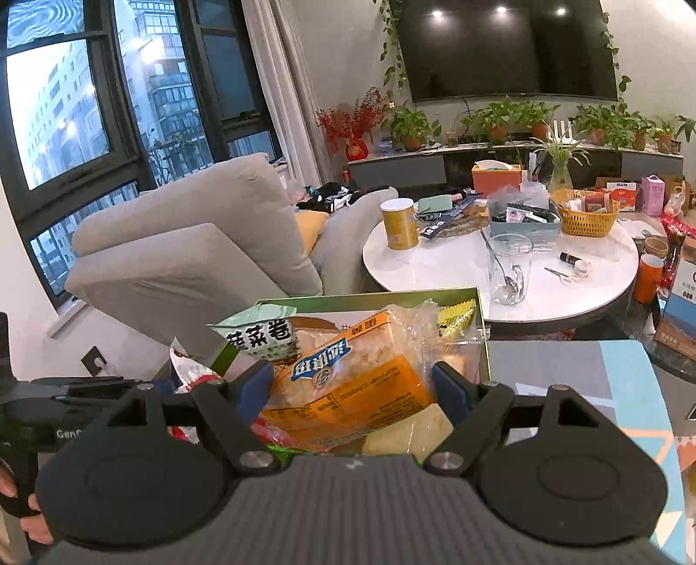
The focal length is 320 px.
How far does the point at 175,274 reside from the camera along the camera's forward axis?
0.43 meters

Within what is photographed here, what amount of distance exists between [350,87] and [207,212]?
1.94 m

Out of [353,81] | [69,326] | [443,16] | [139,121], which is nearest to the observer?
[69,326]

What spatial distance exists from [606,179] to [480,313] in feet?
6.67

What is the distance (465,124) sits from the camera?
1.82 m

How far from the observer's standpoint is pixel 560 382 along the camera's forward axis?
0.836 feet

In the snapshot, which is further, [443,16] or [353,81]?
[353,81]

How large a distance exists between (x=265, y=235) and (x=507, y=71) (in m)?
1.99

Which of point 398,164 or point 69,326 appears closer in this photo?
point 69,326

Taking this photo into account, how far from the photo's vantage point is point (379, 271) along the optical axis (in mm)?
704

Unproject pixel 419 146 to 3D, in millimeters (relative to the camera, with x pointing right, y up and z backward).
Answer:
(439, 915, -1924)

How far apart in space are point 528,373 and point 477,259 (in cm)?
41.9

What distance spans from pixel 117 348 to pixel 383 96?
2051 mm

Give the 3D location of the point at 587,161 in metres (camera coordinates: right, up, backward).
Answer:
(1.405, 0.764, -1.457)

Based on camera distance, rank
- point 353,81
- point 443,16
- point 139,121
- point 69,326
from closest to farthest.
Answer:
point 69,326, point 139,121, point 443,16, point 353,81

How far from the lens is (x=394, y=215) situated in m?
0.74

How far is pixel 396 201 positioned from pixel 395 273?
8.10 inches

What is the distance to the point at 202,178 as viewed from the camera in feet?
1.52

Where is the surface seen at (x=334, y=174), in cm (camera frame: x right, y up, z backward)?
(-11.0, 80.3, -219.3)

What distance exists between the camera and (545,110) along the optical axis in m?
1.52

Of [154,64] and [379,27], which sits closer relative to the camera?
[154,64]

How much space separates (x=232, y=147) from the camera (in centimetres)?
162.4

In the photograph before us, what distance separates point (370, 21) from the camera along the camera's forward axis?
1.61 m
